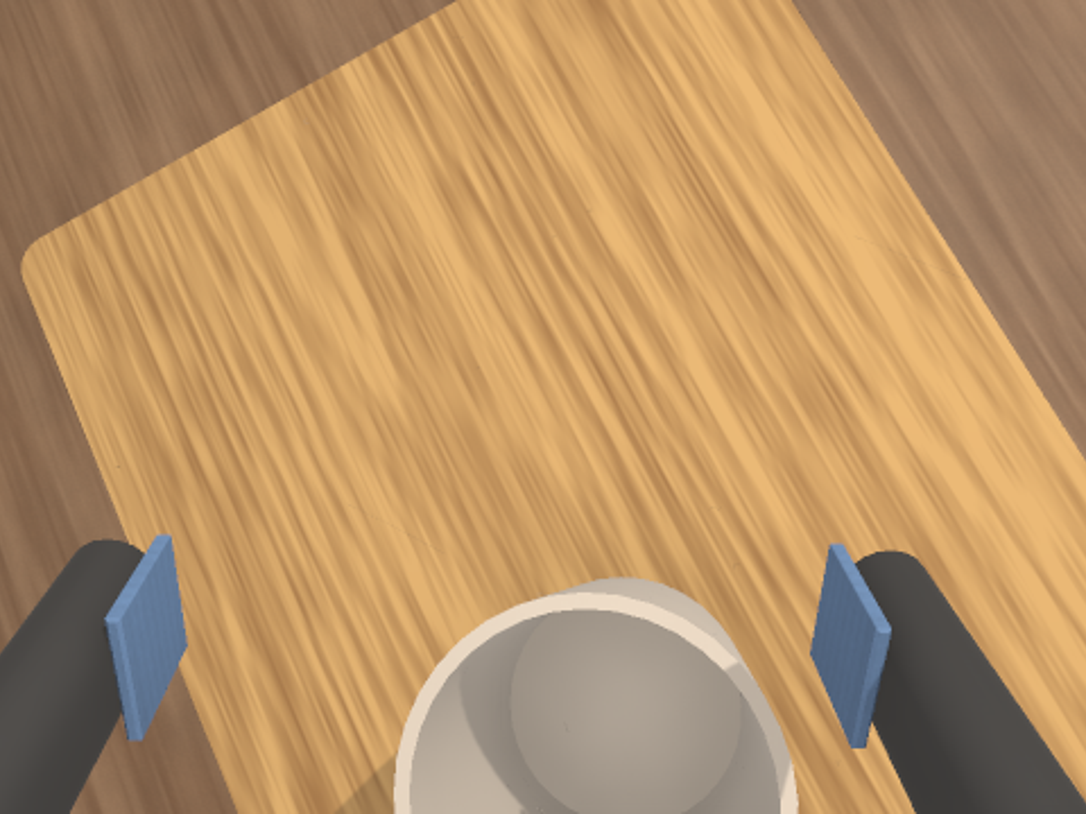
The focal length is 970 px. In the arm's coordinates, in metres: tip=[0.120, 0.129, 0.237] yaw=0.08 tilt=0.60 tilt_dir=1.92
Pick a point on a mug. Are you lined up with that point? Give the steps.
Mug: pixel (596, 715)
Where the gripper would land, going straight down: (590, 573)
Offset right in the picture ≈ 0.002 m
Offset up in the picture ≈ -0.041 m
Picture right, in the arm's axes = (cos(yaw), sin(yaw)) = (cos(0.08), sin(0.08)) = (0.997, 0.080)
Picture up, in the arm's axes = (-sin(yaw), cos(yaw)) = (-0.080, 0.997)
Move = offset right · picture right + offset up · picture up = 0.002 · (0.997, 0.080) + (-0.041) · (-0.080, 0.997) = (0.005, -0.041) m
Goal = tip + move = (0.120, 0.129) + (0.005, -0.041) = (0.125, 0.088) m
Distance to move = √(0.005² + (-0.041)²) = 0.041 m
Lined up (within 0.02 m)? 0.041 ≥ 0.02, so no
